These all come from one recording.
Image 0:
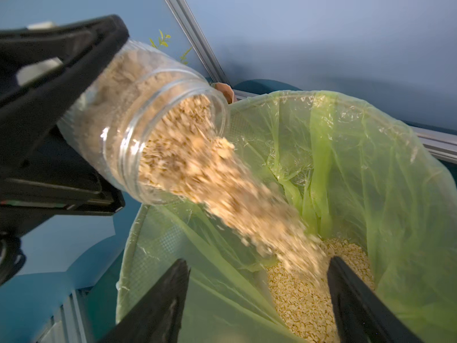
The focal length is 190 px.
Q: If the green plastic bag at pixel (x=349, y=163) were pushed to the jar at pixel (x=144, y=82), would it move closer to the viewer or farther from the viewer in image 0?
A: Closer.
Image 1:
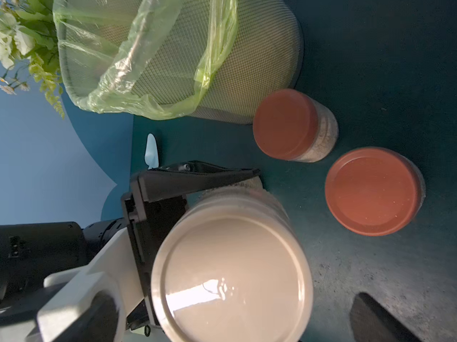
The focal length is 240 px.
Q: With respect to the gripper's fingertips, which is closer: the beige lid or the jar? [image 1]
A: The beige lid.
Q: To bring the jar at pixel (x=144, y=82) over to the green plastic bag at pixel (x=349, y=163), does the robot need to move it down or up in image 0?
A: Down.
